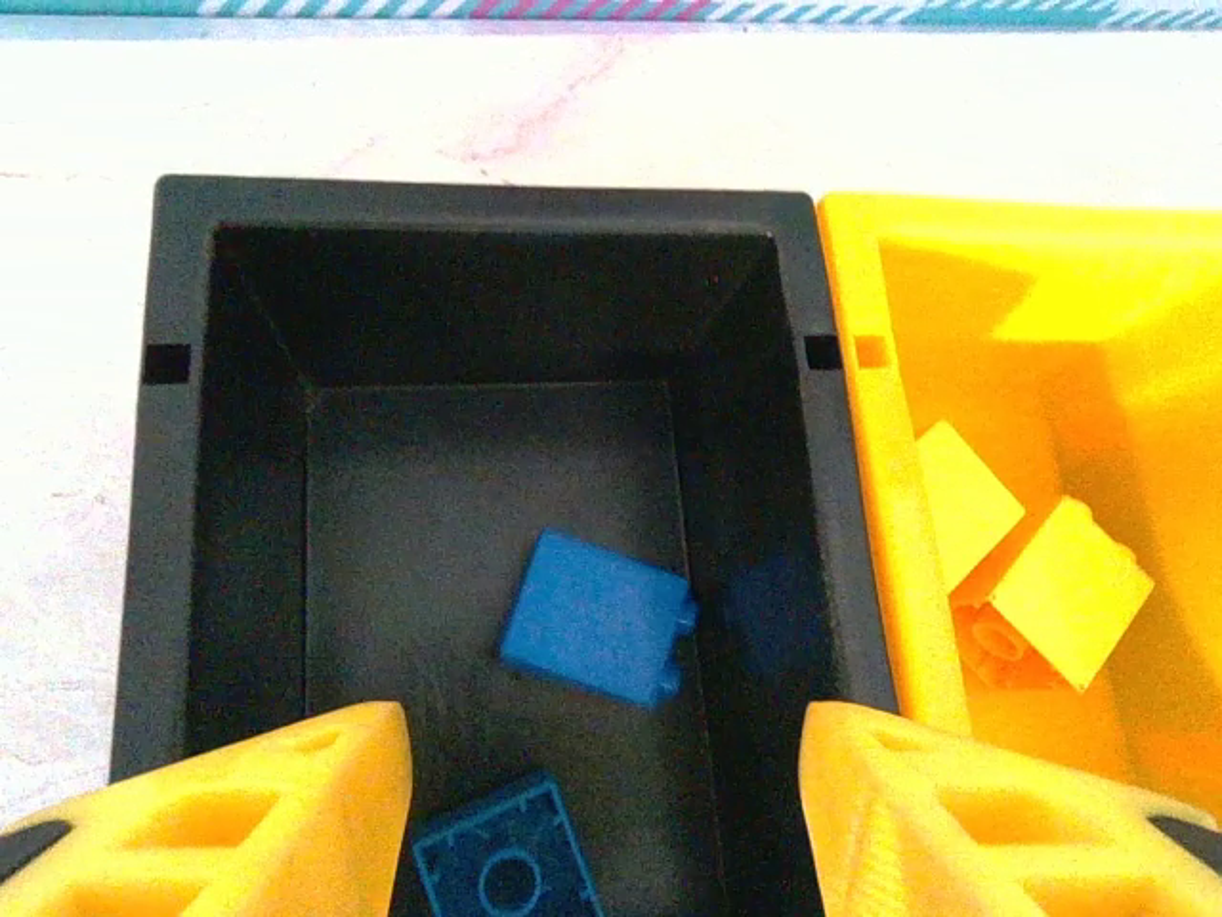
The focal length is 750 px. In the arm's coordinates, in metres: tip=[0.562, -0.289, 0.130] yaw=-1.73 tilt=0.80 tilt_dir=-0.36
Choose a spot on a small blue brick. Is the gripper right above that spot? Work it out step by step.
Small blue brick: at (600, 616)
Spot straight below the gripper: (524, 728)
Error right in the image ≈ 0.015 m
Error up in the image ≈ 0.026 m
Image right, in the arm's axes = (cos(yaw), sin(yaw)) = (cos(-1.73), sin(-1.73)) = (-0.159, -0.987)
Image up, in the arm's axes = (-sin(yaw), cos(yaw)) = (0.987, -0.159)
Move = error right * image right + error up * image up = 0.015 * (-0.159, -0.987) + 0.026 * (0.987, -0.159) = (0.023, -0.019) m
Target = tip + move = (0.562, -0.289) + (0.023, -0.019) = (0.585, -0.308) m
Distance to move = sqrt(0.023^2 + (-0.019)^2) = 0.030 m
Lined up (within 0.02 m)? 0.030 >= 0.02, so no
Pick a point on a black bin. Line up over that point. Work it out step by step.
Black bin: at (401, 377)
Spot straight below the gripper: (524, 728)
Error right in the image ≈ -0.035 m
Error up in the image ≈ 0.086 m
Image right, in the arm's axes = (cos(yaw), sin(yaw)) = (cos(-1.73), sin(-1.73)) = (-0.159, -0.987)
Image up, in the arm's axes = (-sin(yaw), cos(yaw)) = (0.987, -0.159)
Move = error right * image right + error up * image up = -0.035 * (-0.159, -0.987) + 0.086 * (0.987, -0.159) = (0.090, 0.021) m
Target = tip + move = (0.562, -0.289) + (0.090, 0.021) = (0.652, -0.268) m
Distance to move = sqrt(0.090^2 + 0.021^2) = 0.092 m
Lined up before the move (within 0.02 m)? 0.092 >= 0.02, so no
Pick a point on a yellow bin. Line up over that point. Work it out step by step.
Yellow bin: at (1054, 333)
Spot straight below the gripper: (524, 728)
Error right in the image ≈ 0.137 m
Error up in the image ≈ 0.100 m
Image right, in the arm's axes = (cos(yaw), sin(yaw)) = (cos(-1.73), sin(-1.73)) = (-0.159, -0.987)
Image up, in the arm's axes = (-sin(yaw), cos(yaw)) = (0.987, -0.159)
Move = error right * image right + error up * image up = 0.137 * (-0.159, -0.987) + 0.100 * (0.987, -0.159) = (0.077, -0.151) m
Target = tip + move = (0.562, -0.289) + (0.077, -0.151) = (0.639, -0.440) m
Distance to move = sqrt(0.077^2 + (-0.151)^2) = 0.169 m
Lined up before the move (within 0.02 m)? 0.169 >= 0.02, so no
